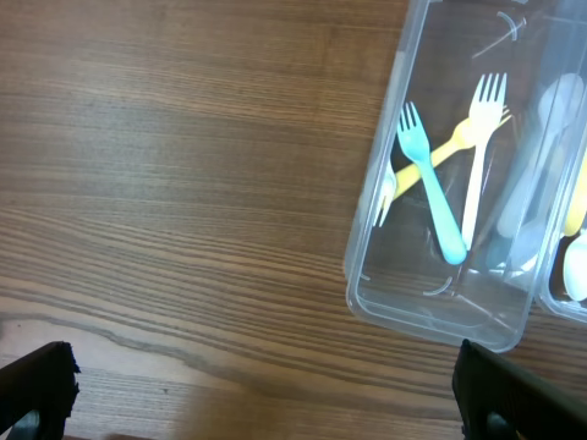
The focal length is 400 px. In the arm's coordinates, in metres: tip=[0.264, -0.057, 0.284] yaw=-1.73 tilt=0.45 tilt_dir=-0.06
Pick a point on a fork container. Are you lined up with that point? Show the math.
Fork container: at (379, 262)
Where the gripper would land: (280, 254)
Offset right in the image ≈ 0.097 m
Offset up in the image ≈ -0.007 m
Image right, in the arm's axes = (cos(yaw), sin(yaw)) = (cos(-1.73), sin(-1.73)) = (-0.159, -0.987)
Image up, in the arm's axes = (-sin(yaw), cos(yaw)) = (0.987, -0.159)
Move = offset right × image right + offset up × image up = 0.097 × (-0.159, -0.987) + (-0.007) × (0.987, -0.159) = (-0.022, -0.095) m
New position = tip + move = (0.264, -0.057) + (-0.022, -0.095) = (0.242, -0.152) m
Length of the move = √((-0.022)² + (-0.095)²) = 0.098 m
Lined up (within 0.02 m)? 0.098 ≥ 0.02, so no
